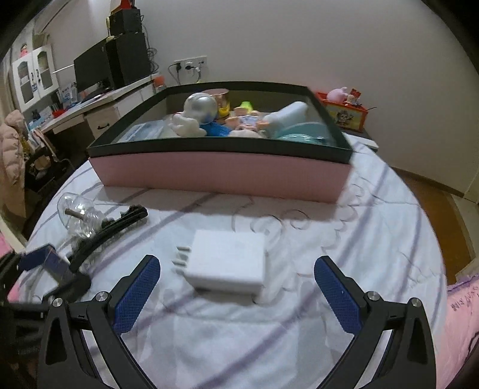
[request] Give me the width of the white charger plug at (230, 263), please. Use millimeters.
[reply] About 50mm
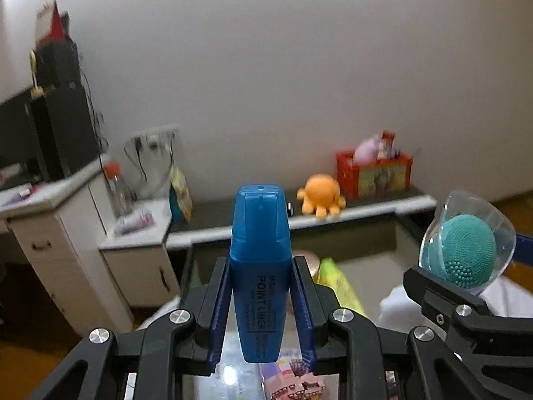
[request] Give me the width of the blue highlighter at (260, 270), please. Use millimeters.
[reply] About 25mm
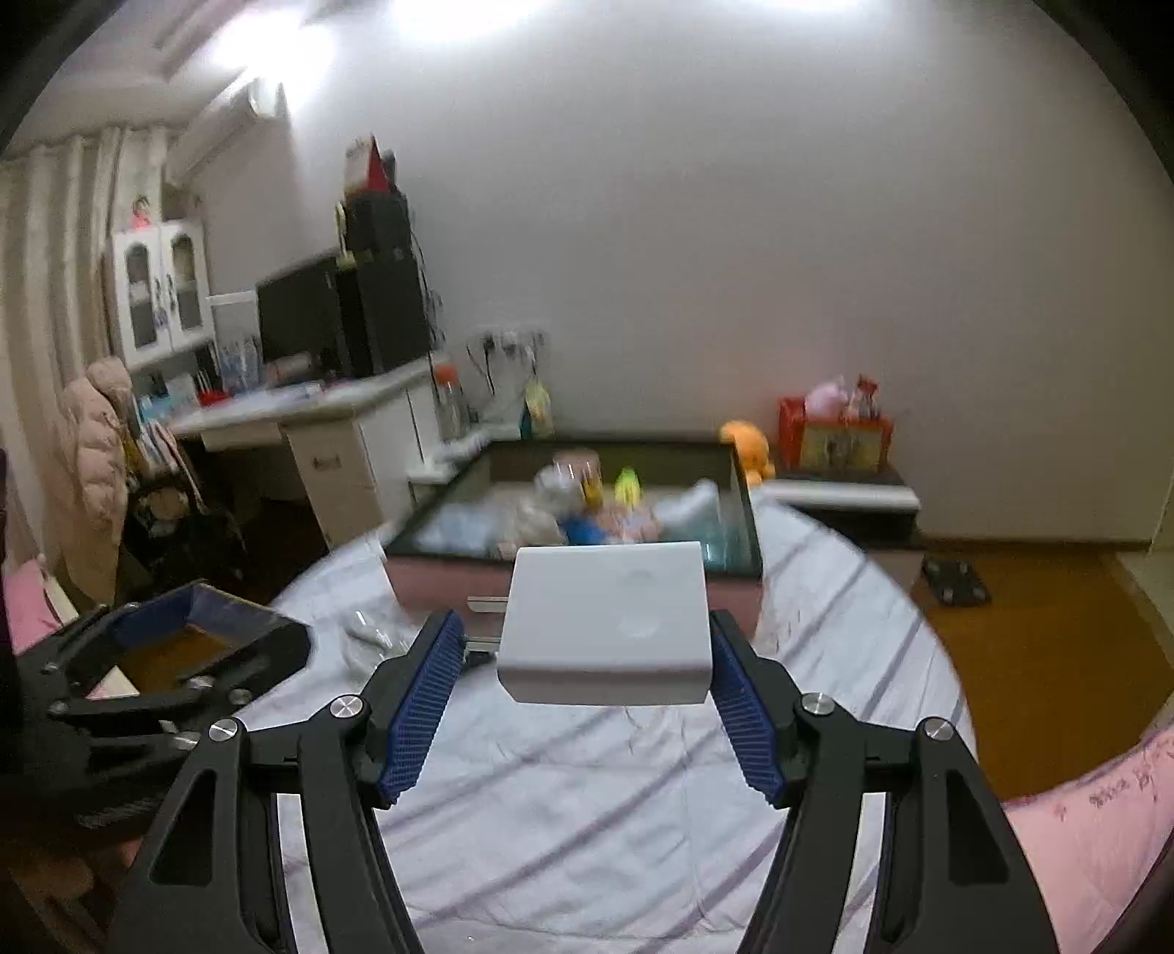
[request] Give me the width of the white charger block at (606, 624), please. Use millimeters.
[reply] About 48mm
